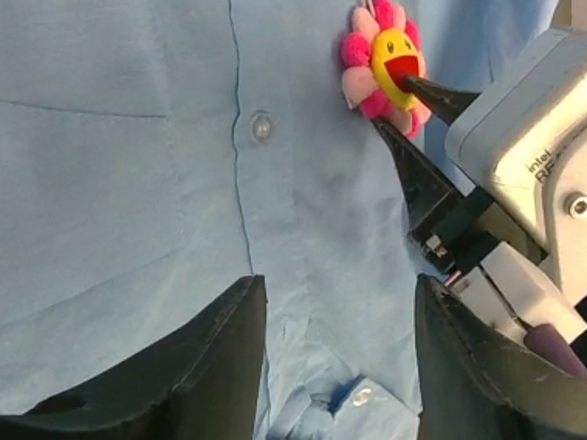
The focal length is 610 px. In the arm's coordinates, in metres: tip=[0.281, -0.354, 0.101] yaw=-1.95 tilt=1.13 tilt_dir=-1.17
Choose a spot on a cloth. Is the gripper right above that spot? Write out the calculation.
Cloth: pixel (93, 124)
Where the gripper would land: (337, 289)
Offset right in the image ≈ -0.012 m
Offset up in the image ≈ 0.039 m
Image right, in the arm's axes = (cos(yaw), sin(yaw)) = (cos(-1.95), sin(-1.95)) = (-0.370, -0.929)
Image up, in the arm's axes = (-sin(yaw), cos(yaw)) = (0.929, -0.370)
Move = offset right × image right + offset up × image up = -0.012 × (-0.370, -0.929) + 0.039 × (0.929, -0.370) = (0.041, -0.003) m
New position = tip + move = (0.281, -0.354) + (0.041, -0.003) = (0.322, -0.357) m
Distance to move = √(0.041² + (-0.003)²) = 0.041 m
Lined up (within 0.02 m)? 0.041 ≥ 0.02, so no
